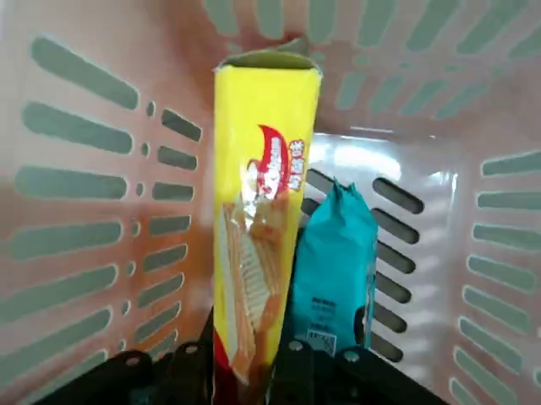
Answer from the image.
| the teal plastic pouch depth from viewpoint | 0.148 metres. |
